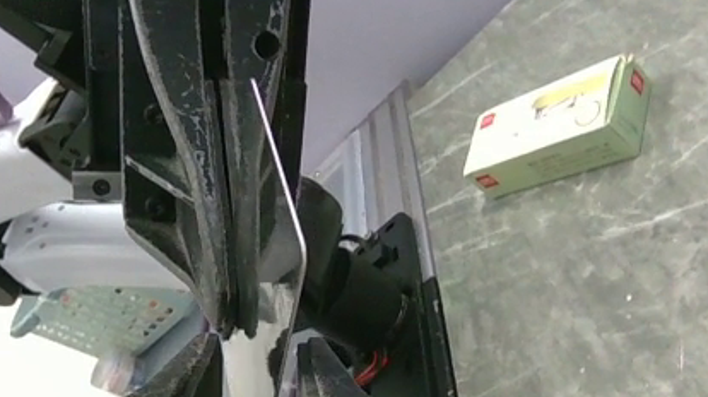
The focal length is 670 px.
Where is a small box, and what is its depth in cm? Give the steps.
Pixel: (577, 124)
Endpoints: (468, 159), (646, 99)
Size in the image = sqrt((646 - 468)^2 + (159 - 99)^2) = 188 px
Actual size ≈ 11.4 cm
Distance from the camera = focal length * actual size / size in the image = 670 * 11.4 / 188 = 40.6 cm
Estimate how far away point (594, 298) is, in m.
0.366
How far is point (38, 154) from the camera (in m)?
0.383
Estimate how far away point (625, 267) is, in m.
0.359
